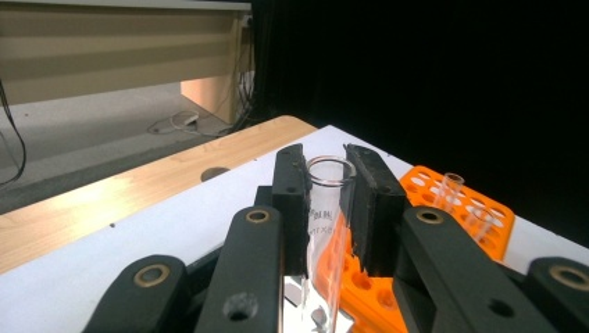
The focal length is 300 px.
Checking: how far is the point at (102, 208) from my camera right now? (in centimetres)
34.2 centimetres.
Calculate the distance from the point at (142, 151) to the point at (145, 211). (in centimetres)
142.6 centimetres.
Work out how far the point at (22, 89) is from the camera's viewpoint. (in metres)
1.128 metres.
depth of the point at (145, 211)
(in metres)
0.323 metres.
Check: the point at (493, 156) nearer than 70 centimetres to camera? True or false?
False.
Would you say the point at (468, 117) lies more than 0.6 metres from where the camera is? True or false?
True.
